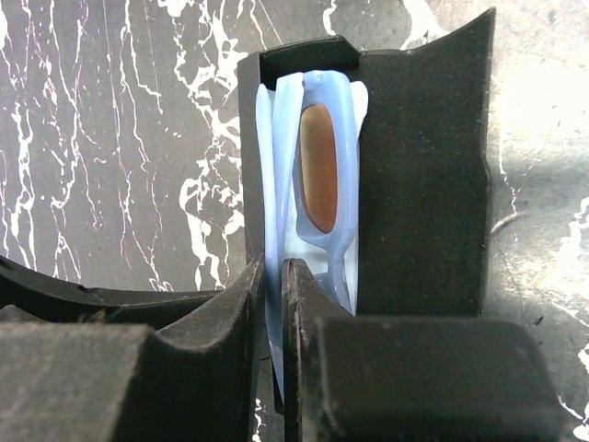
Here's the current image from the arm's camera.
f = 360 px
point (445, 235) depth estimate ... 15.1 centimetres
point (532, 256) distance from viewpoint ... 13.9 centimetres
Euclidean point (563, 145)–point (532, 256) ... 4.2 centimetres
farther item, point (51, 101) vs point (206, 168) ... point (51, 101)
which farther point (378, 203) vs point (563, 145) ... point (378, 203)
